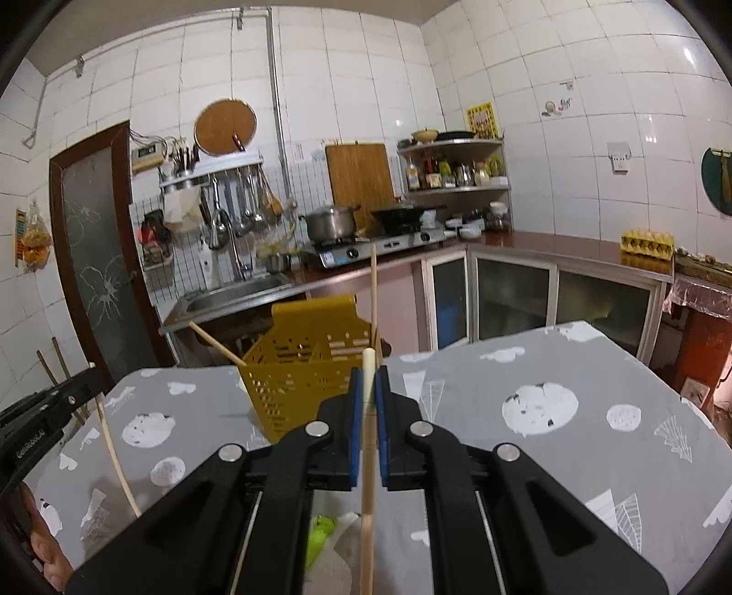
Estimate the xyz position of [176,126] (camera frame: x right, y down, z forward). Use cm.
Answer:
(-107.9, -99.0, 109.5)

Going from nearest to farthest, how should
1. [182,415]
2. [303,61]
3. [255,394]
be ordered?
[255,394] → [182,415] → [303,61]

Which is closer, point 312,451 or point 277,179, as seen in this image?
point 312,451

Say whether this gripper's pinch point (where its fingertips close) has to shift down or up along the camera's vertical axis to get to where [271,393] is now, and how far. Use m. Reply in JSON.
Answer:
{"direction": "down", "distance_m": 0.065}

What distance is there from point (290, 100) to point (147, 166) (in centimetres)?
93.5

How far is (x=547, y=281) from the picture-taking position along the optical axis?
42.53 inches

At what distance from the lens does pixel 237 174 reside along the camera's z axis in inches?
51.63

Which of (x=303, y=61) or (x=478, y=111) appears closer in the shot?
(x=303, y=61)

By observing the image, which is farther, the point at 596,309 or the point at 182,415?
the point at 596,309

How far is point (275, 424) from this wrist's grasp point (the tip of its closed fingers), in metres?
0.236

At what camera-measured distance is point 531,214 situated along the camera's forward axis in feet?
5.181

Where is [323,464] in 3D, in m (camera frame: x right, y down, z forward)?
(-0.012, 0.045, 0.068)

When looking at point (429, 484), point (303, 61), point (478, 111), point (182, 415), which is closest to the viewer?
point (429, 484)

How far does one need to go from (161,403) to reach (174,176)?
1.264 metres

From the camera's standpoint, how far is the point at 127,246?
113.2 centimetres

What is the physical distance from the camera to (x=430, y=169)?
1.738 metres

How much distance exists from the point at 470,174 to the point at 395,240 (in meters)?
0.830

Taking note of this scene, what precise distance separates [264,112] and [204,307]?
118.2 centimetres

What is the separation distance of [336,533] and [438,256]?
4.381 ft

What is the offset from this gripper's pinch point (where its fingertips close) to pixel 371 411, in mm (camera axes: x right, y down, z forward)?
(1, 10, -16)

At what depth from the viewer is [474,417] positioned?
1.036ft

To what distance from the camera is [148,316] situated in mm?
1274

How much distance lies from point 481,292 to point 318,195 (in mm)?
1115

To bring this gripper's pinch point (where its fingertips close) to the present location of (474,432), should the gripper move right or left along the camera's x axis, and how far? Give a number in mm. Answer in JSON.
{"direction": "right", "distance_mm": 126}

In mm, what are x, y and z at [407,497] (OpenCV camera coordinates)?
(40, 195, 227)

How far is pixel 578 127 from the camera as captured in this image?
3.408 ft

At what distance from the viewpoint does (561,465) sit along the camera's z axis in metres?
0.207
